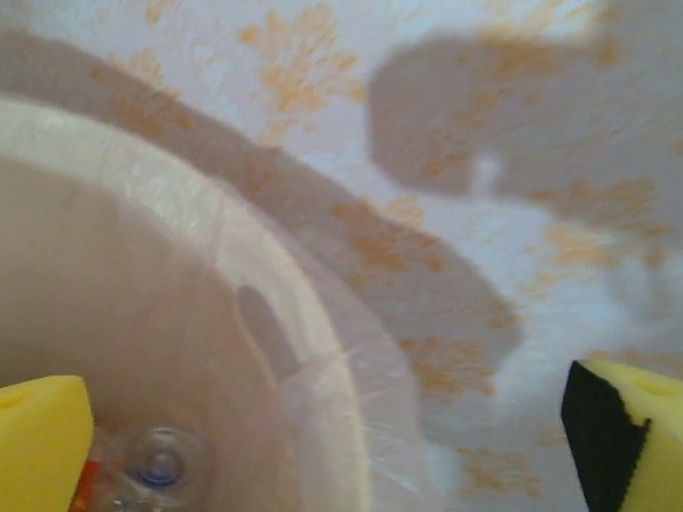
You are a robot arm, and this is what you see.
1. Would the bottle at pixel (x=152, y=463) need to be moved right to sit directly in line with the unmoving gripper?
Yes
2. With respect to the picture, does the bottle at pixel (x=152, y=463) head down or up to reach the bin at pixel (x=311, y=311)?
up
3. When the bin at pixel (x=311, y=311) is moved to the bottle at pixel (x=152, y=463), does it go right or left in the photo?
left
